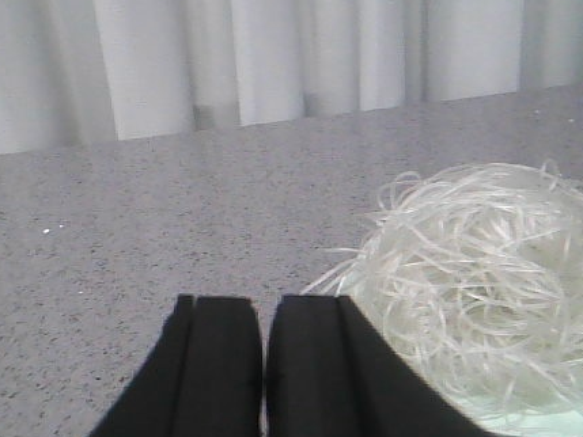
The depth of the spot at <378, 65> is 69.9 centimetres.
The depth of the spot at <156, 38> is 66.2 centimetres.
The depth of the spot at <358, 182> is 56.4 centimetres.
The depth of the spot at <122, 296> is 44.4 centimetres.
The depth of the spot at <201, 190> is 57.4 centimetres.
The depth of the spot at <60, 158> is 66.3 centimetres.
